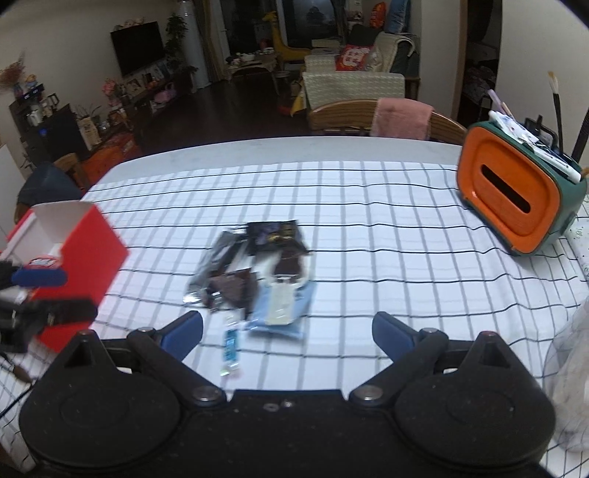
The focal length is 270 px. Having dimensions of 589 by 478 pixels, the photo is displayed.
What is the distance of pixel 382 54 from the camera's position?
153.4 cm

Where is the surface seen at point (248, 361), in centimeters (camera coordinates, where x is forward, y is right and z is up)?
(26.7, -4.1, -11.4)

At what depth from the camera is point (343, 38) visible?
130.44 inches

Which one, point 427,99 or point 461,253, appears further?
point 427,99

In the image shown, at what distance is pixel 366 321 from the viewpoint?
11.08 inches

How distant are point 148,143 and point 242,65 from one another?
144.5 centimetres

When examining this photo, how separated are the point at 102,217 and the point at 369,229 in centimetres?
38.3

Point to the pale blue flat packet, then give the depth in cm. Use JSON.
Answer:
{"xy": [300, 306], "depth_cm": 28.7}

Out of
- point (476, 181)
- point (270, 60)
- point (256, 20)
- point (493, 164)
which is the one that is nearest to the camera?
point (493, 164)

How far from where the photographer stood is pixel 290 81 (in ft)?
10.505

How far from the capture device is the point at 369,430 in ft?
0.149

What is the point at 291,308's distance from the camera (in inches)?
11.05

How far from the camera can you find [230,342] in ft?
0.927

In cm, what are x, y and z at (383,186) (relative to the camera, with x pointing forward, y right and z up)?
(42.6, 15.6, 10.9)

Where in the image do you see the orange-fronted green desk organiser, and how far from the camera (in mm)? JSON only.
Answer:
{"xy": [515, 199], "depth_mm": 268}

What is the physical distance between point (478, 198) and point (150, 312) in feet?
1.641

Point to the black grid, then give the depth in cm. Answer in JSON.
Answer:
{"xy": [368, 235], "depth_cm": 36.2}

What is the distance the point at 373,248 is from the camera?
0.346 m

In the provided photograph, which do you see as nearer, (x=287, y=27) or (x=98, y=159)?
(x=98, y=159)

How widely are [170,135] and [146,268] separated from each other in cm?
274.4
